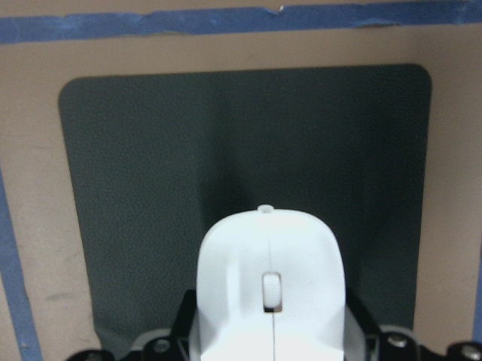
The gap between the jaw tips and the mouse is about 0.04 m.
